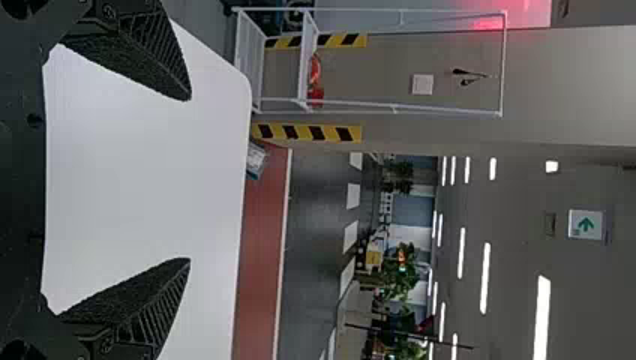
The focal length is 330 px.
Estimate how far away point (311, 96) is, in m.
2.03
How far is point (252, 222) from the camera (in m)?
2.50
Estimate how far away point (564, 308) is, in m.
3.11
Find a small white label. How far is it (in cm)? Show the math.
Pixel: (585, 228)
Opposite edges: (586, 210), (586, 239)
Apparent size = 239 − 210 = 29 px
Actual size ≈ 22.7 cm
Depth = focal length × actual size ÷ apparent size = 330 × 22.7 ÷ 29 = 258.3 cm
